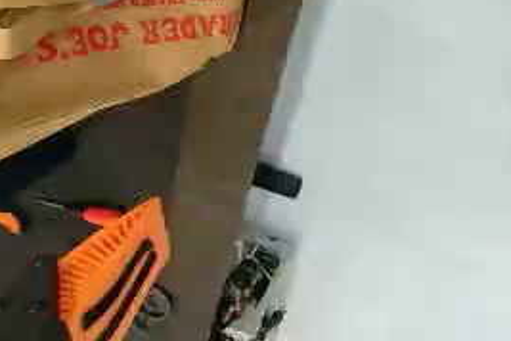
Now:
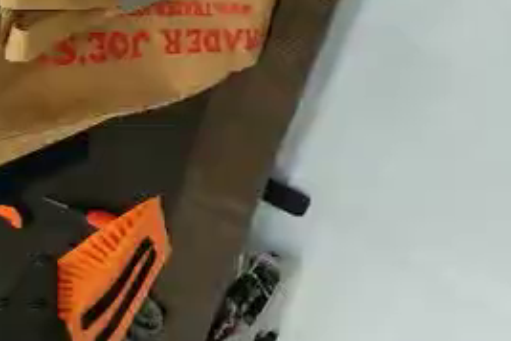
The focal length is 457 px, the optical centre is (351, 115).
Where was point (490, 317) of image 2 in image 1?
[486, 275]
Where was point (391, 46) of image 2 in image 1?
[367, 22]
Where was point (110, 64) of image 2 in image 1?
[91, 57]
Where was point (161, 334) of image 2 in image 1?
[170, 321]
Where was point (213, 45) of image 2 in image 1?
[190, 32]
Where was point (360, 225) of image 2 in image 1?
[353, 200]
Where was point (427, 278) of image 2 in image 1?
[423, 245]
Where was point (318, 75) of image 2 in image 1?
[298, 58]
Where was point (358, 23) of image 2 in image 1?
[333, 2]
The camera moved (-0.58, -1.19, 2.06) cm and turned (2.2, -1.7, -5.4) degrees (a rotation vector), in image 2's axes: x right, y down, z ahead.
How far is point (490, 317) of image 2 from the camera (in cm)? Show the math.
Match in image 1: (486, 275)
Lens distortion: small
Corrected for the turn = (486, 275) rotated by (-2.2, 1.7, 5.4) degrees = (486, 309)
Parallax in y = 309 - 317 = -8 px, too small to triangulate
Estimated depth ~ 133.2 cm
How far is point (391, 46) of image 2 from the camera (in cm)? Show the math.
Match in image 1: (367, 22)
Lens distortion: small
Corrected for the turn = (367, 22) rotated by (-2.2, 1.7, 5.4) degrees = (388, 43)
Parallax in x = 388 - 391 = -3 px, too small to triangulate
Estimated depth ~ 116.3 cm
